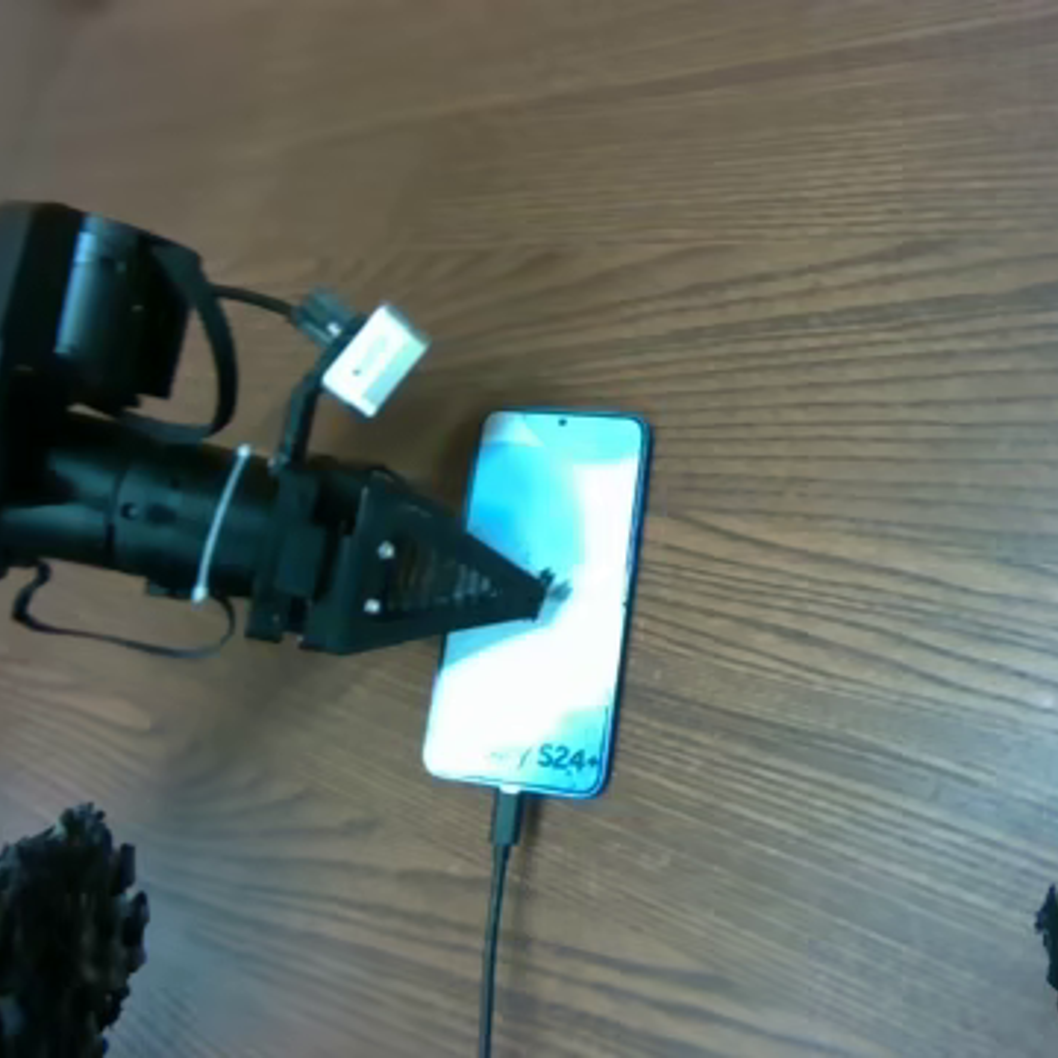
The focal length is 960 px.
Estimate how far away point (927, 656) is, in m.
0.326
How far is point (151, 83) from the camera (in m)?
0.751
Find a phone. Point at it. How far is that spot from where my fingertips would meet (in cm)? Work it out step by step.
Where the fingertips would meet: pixel (609, 875), depth ≈ 9.5 cm
Phone: pixel (524, 695), depth ≈ 39.3 cm
Forward = object depth − fingertip depth = 39.3 − 9.5 = 29.8 cm
Right of the fingertips ≈ -3.5 cm
Down from the fingertips ≈ 3.5 cm
Distance = √(forward² + right² + down²) = √(29.8² + (-3.5)² + 3.5²) = 30.2 cm
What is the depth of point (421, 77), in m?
0.565
